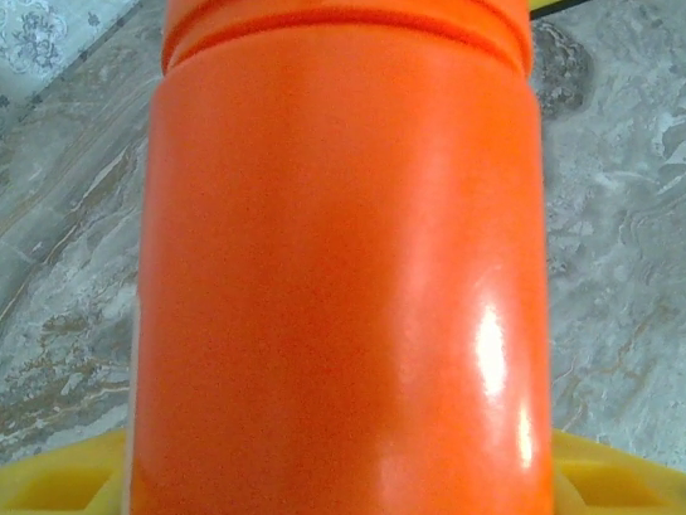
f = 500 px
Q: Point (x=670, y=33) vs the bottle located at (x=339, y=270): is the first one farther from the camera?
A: yes
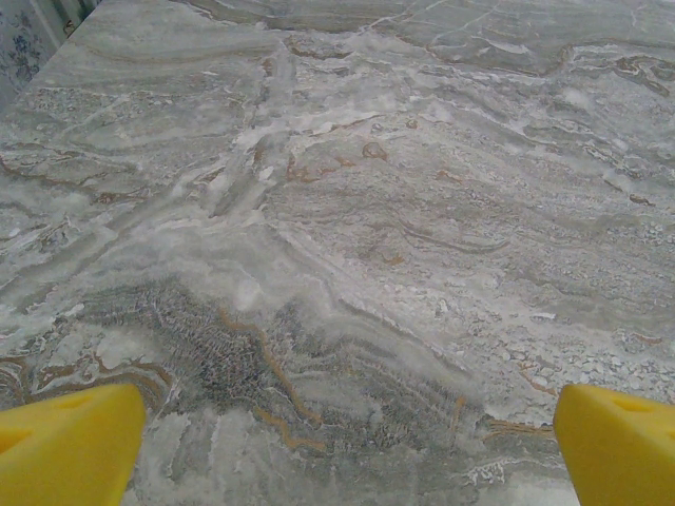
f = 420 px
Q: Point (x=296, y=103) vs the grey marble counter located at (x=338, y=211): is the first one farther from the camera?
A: yes
